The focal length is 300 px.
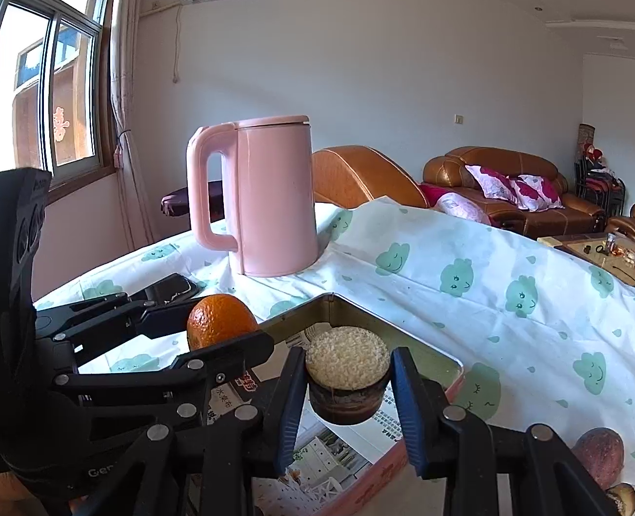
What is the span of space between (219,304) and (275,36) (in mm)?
2478

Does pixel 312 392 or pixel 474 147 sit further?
pixel 474 147

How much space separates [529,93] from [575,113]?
3.787 ft

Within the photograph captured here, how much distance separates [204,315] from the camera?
0.487 feet

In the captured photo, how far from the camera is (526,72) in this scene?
2345mm

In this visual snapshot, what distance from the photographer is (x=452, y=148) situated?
257.1cm

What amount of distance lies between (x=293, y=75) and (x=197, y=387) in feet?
8.015

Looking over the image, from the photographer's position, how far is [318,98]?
7.078 feet

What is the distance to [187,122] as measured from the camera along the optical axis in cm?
196.9

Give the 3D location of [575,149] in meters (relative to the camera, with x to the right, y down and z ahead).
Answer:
(3.618, -1.672, 2.882)

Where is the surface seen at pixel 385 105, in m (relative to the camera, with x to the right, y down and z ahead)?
(0.548, -1.322, 2.295)

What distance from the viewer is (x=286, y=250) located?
408 millimetres

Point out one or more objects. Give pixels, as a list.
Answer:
- small brown fruit (622, 498)
- purple passion fruit (597, 452)

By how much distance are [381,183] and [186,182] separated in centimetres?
160.5

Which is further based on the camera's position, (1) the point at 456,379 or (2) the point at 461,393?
(2) the point at 461,393

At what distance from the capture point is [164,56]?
5.533ft

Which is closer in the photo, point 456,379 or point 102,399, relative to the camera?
point 102,399

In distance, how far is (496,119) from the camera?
99.60 inches
